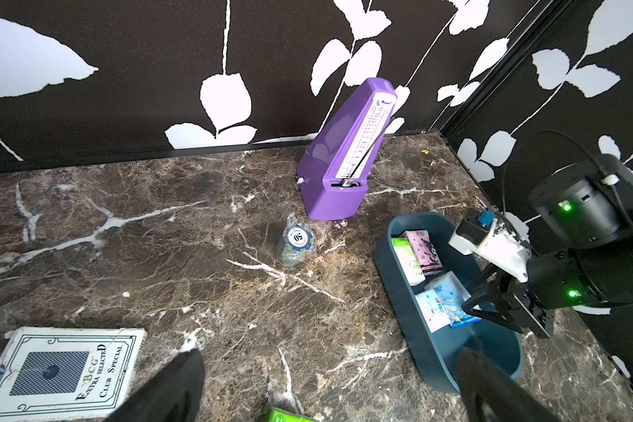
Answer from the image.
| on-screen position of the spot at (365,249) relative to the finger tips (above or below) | above |
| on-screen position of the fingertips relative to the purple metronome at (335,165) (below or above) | below |
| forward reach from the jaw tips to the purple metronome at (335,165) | 11.5 in |
